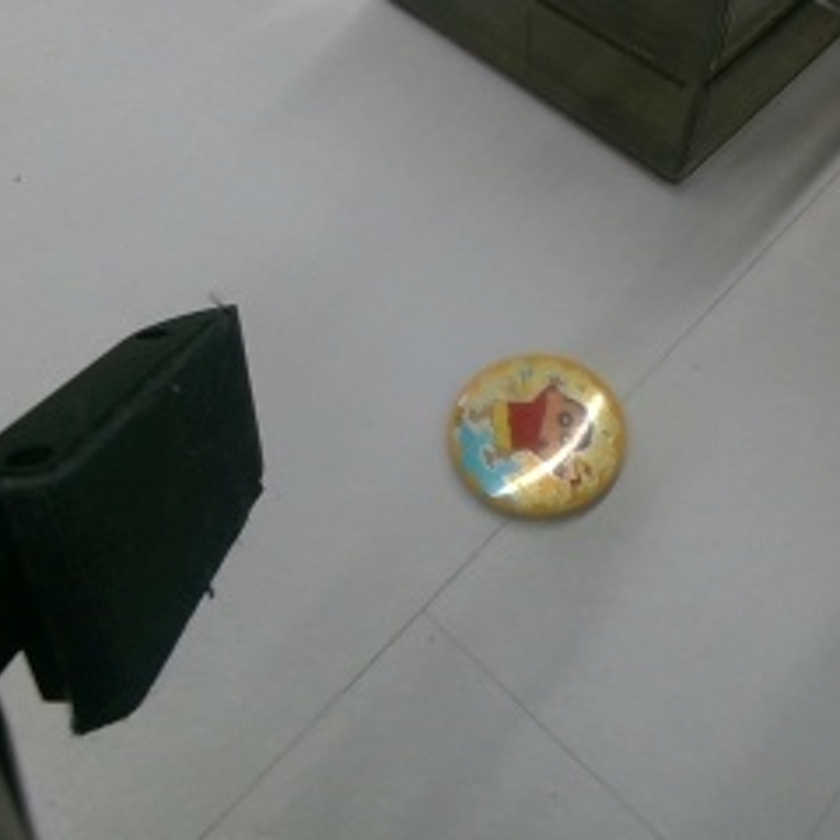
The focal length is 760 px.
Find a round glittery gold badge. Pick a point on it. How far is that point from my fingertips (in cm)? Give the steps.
Where the fingertips would meet: pixel (558, 387), depth ≈ 10.8 cm
Round glittery gold badge: pixel (537, 432), depth ≈ 18.9 cm
Forward = object depth − fingertip depth = 18.9 − 10.8 = 8.1 cm
Right of the fingertips ≈ -0.2 cm
Down from the fingertips ≈ 0.7 cm
Distance = √(forward² + right² + down²) = √(8.1² + (-0.2)² + 0.7²) = 8.1 cm
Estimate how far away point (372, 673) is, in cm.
16.9
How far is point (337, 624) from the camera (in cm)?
17.4
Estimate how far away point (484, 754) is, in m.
0.163
